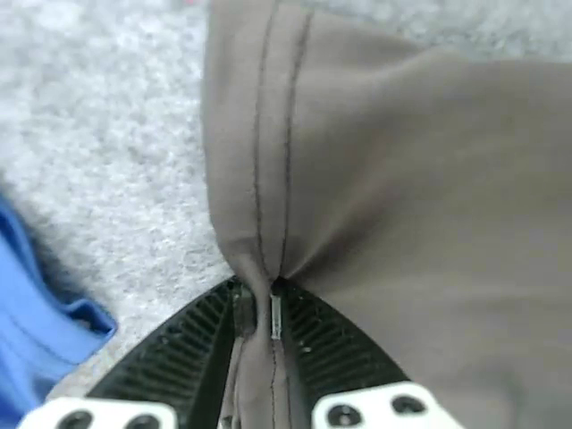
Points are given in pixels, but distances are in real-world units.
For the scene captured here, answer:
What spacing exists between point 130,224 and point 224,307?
1.27 inches

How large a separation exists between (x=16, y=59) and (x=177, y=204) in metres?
0.04

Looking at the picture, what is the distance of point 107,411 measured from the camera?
7.1cm

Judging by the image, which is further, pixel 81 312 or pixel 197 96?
pixel 81 312

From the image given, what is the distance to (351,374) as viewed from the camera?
0.270ft

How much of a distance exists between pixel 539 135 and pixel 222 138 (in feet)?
0.23

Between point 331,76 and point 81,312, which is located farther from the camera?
point 81,312

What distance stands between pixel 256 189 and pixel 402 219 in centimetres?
3.9

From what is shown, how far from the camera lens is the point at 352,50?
79 mm

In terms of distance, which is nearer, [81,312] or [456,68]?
[456,68]

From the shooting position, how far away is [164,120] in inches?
3.47

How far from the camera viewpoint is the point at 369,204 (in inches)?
4.00

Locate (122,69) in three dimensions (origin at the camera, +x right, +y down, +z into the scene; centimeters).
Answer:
(-3.1, -2.8, 8.1)

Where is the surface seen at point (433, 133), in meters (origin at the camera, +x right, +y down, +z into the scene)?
(0.035, -0.017, 0.091)

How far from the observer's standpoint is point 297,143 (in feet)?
0.29

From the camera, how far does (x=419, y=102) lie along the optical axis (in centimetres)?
8.5

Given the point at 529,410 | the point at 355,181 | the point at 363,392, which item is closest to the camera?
the point at 363,392

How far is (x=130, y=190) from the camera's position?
0.10 metres

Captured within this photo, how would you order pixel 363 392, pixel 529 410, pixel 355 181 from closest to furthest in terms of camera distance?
pixel 363 392 < pixel 355 181 < pixel 529 410

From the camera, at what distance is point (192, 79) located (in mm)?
83

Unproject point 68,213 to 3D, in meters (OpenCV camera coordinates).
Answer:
(-0.051, 0.001, 0.101)

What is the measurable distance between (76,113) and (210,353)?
0.193ft
